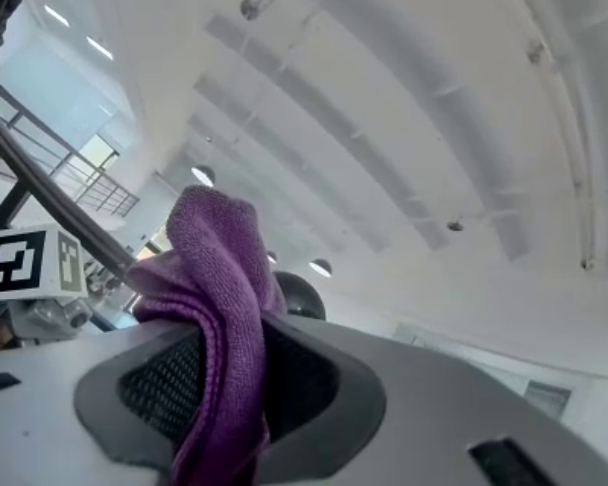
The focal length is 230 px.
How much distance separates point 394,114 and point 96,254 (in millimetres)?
3318

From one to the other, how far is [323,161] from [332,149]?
18.96 inches

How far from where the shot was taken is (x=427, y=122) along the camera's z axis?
2513 millimetres

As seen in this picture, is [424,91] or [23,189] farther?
[424,91]

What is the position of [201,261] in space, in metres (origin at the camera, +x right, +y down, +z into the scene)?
(-0.043, 0.009, 0.092)

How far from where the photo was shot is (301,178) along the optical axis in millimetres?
4871

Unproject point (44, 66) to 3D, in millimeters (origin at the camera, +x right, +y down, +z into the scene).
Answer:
(-5710, -3952, 2015)

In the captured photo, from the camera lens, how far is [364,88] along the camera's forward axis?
2585mm

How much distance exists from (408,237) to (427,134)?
2.705 m

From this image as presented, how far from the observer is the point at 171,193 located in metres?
6.890

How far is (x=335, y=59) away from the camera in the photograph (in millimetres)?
2361

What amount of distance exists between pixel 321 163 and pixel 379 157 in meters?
1.220

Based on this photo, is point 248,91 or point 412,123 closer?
point 412,123

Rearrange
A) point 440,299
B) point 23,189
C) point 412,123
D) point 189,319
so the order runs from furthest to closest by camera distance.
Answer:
point 440,299
point 412,123
point 23,189
point 189,319

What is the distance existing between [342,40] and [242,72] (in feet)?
6.271

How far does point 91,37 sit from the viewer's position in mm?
2245

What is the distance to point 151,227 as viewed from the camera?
6.607 m

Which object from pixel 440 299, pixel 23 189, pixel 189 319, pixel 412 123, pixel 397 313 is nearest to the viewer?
pixel 189 319

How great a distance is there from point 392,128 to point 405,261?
329.2 cm

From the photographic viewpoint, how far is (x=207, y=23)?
2305 millimetres

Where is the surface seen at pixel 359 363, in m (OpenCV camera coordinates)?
(0.023, 0.046, 0.089)

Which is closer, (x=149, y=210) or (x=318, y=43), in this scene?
(x=318, y=43)

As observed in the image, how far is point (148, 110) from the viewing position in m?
3.244
